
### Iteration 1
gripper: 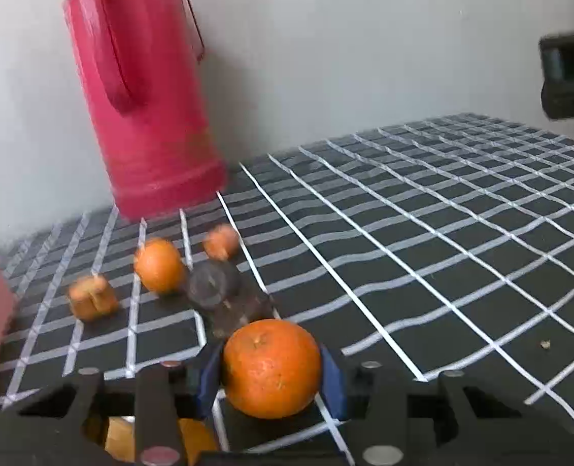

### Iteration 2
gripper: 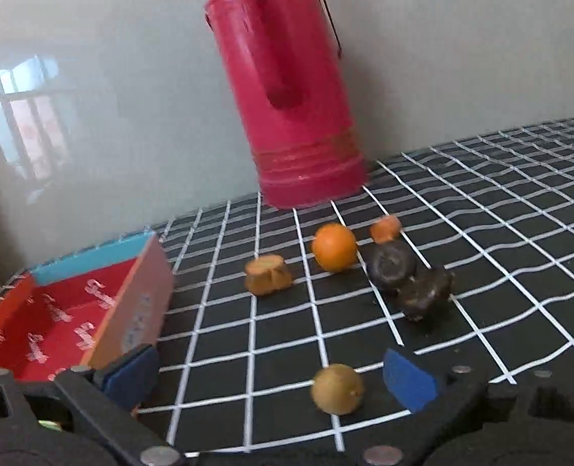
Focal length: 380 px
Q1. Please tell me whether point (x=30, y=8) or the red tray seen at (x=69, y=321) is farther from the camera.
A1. Point (x=30, y=8).

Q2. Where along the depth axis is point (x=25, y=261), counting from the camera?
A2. 61.5cm.

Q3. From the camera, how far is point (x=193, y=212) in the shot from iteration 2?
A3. 57.8cm.

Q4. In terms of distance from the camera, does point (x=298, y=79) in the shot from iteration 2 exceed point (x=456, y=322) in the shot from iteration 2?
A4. Yes.

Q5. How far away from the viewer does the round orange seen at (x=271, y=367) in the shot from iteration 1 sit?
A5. 11.8cm.

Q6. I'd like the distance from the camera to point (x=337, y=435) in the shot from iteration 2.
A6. 16.2cm.

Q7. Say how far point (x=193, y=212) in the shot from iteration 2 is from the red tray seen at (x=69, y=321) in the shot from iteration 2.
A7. 28.0cm.

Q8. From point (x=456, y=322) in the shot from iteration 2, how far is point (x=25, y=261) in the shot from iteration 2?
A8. 73.8cm.

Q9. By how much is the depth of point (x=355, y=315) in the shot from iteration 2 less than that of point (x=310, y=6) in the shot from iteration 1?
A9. 26.7cm.

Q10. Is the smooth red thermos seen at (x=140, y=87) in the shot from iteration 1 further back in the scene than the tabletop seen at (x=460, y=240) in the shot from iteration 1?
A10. Yes.

